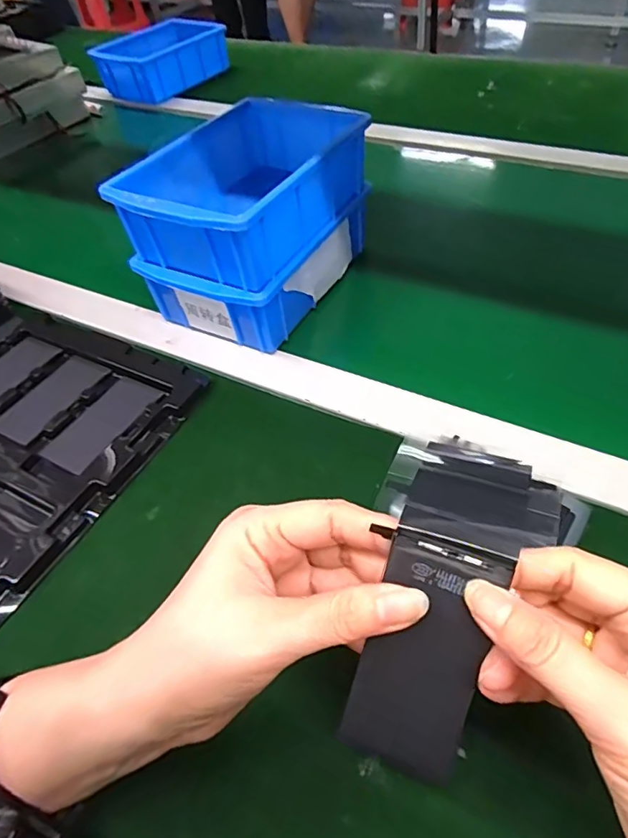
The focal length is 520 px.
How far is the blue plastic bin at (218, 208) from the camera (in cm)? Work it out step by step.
Edge pixels: (135, 254), (368, 114)
Physical span ≈ 23.2 cm
Span in the image = √((368 - 135)² + (254 - 114)²) = 272 px
Distance = focal length × physical span / span in the image = 520 × 23.2 / 272 = 44.4 cm
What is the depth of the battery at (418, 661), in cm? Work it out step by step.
Edge pixels: (463, 541), (395, 769)
Physical span ≈ 9.0 cm
Span in the image = √((463 - 395)² + (769 - 541)²) = 238 px
Distance = focal length × physical span / span in the image = 520 × 9.0 / 238 = 19.7 cm
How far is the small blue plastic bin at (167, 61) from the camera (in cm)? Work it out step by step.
Edge pixels: (102, 83), (226, 38)
Physical span ≈ 22.5 cm
Span in the image = √((226 - 102)² + (83 - 38)²) = 132 px
Distance = focal length × physical span / span in the image = 520 × 22.5 / 132 = 88.6 cm
